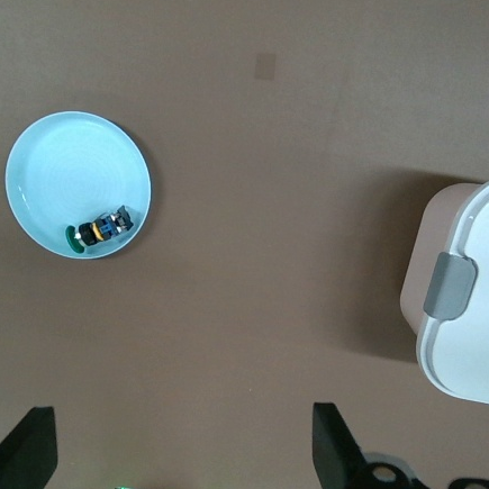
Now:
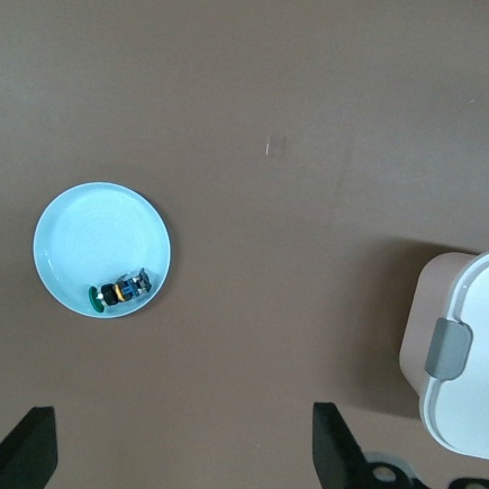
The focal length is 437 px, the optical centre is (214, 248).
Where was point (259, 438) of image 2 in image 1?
[250, 383]
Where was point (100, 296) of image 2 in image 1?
[78, 235]
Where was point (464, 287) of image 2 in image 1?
[470, 217]
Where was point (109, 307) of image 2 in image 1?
[89, 247]
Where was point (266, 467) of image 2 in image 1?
[259, 411]
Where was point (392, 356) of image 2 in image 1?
[392, 297]
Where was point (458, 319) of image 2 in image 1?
[462, 254]
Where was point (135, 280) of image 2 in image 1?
[113, 218]
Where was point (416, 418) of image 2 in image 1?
[413, 362]
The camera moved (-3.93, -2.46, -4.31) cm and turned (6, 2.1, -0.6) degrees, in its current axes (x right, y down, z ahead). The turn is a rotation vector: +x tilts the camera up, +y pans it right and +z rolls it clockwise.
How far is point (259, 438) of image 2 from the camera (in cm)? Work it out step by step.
Same point in image 1: (250, 383)
Lens distortion: small
Corrected for the turn = (250, 383) rotated by (-6, -2.1, 0.6) degrees = (233, 435)
Disparity in x = 233 - 259 = -26 px
Pixels from centre = 233 - 214 = 19 px
Depth = (focal length × move right - pixels from centre × move ahead) / disparity = (437 × (-3.93) - 19 × (-4.31)) / (-26) = (-1717.41 - (-81.89)) / (-26) = -1635.52 / (-26) = 62.9 cm
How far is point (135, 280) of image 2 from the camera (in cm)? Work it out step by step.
Same point in image 1: (113, 218)
Lens distortion: small
Corrected for the turn = (113, 218) rotated by (-6, -2.1, 0.6) degrees = (96, 263)
Disparity in x = 96 - 135 = -39 px
Pixels from centre = 96 - 214 = -118 px
Depth = (focal length × move right - pixels from centre × move ahead) / disparity = (437 × (-3.93) - (-118) × (-4.31)) / (-39) = (-1717.41 - 508.58) / (-39) = -2225.99 / (-39) = 57.1 cm
